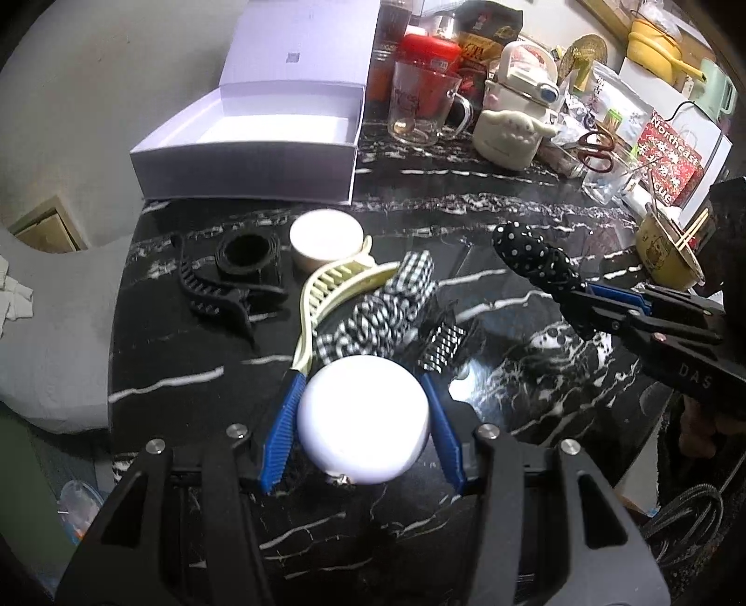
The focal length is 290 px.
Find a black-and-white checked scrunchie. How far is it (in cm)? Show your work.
Position in the image: (379, 322)
Edges: (365, 296), (402, 337)
Size in the image = sqrt((402 - 365)^2 + (337 - 296)^2) = 55 px
Actual size: about 2.9 cm
Distance = focal length * actual size / size in the image = 290 * 2.9 / 55 = 15.3 cm
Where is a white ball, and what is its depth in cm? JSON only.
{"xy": [363, 415], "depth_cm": 8.9}
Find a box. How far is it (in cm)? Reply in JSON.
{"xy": [278, 129], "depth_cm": 32.2}
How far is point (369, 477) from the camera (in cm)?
8.2
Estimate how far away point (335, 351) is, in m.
0.140
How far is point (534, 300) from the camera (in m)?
0.213
